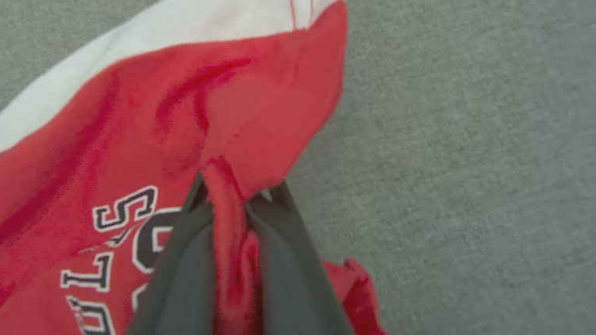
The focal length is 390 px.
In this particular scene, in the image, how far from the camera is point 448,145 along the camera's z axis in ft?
0.493

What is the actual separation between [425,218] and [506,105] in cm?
5.1

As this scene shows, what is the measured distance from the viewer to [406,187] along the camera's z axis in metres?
0.148

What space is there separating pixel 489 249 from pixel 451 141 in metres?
0.038

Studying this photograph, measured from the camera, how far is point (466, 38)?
15.4 centimetres

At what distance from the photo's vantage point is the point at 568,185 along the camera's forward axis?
15.2 centimetres

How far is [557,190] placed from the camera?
151mm

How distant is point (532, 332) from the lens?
0.148m

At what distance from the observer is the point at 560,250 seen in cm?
15.0

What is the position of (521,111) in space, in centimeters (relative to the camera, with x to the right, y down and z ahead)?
(7.9, -2.1, 15.3)

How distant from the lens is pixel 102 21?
0.149 metres

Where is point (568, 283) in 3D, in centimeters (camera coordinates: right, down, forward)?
(8.9, 3.8, 15.0)

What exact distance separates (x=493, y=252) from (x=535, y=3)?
0.094 m

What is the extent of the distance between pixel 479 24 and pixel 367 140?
0.062m
